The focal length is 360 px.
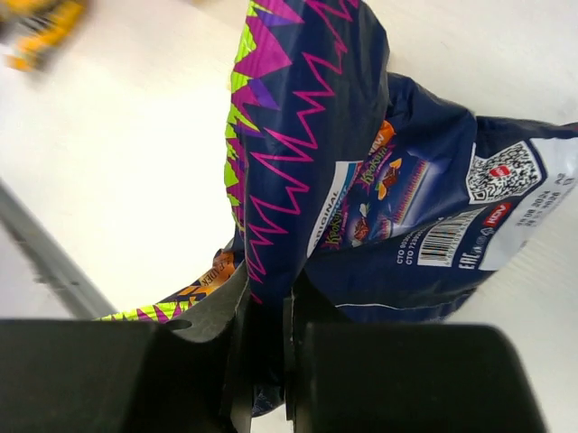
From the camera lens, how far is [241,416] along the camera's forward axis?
0.284 feet

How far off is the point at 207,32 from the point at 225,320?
14.06 inches

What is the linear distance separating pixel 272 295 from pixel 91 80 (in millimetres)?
428

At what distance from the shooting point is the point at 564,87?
0.794ft

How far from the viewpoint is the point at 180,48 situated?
36.6 cm

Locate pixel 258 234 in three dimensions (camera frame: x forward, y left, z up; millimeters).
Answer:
(91, 8, -3)

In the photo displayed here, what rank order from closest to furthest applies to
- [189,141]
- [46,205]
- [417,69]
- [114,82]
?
[417,69] → [189,141] → [114,82] → [46,205]

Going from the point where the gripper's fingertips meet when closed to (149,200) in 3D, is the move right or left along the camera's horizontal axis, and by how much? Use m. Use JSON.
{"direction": "left", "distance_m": 0.139}

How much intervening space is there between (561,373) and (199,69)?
391 millimetres

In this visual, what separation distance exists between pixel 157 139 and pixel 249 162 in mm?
320

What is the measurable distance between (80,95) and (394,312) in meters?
0.42

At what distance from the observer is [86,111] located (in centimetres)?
41.0

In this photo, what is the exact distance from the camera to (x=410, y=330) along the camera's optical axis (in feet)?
0.11

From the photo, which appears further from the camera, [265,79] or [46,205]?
[46,205]

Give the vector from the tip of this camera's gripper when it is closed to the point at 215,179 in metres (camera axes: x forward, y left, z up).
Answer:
(0.189, 0.064, 0.058)

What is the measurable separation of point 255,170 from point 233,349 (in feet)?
0.13

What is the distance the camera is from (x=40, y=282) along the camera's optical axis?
416mm

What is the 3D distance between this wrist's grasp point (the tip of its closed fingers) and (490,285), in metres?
0.18

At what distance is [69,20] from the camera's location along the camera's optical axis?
1.349 ft

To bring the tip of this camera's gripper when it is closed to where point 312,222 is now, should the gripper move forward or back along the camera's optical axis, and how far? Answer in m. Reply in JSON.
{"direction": "back", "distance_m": 0.056}

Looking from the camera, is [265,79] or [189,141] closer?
[265,79]

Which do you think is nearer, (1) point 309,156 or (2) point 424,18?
(1) point 309,156

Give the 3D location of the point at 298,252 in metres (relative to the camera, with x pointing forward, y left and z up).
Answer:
(0.095, -0.002, -0.008)

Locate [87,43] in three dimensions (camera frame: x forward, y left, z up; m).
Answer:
(0.418, 0.242, 0.213)

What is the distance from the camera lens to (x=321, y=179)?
0.290ft

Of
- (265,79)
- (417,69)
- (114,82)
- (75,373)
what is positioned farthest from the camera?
(114,82)

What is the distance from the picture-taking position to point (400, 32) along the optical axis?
0.28 metres
